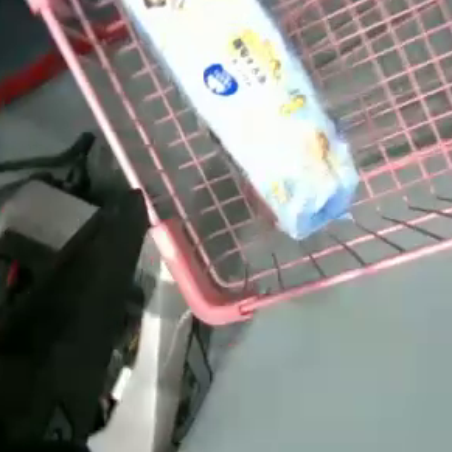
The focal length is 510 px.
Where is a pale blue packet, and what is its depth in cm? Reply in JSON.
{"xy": [207, 28], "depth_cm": 34.3}
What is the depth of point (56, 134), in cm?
106.4
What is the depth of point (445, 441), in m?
1.004
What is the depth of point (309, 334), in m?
0.955
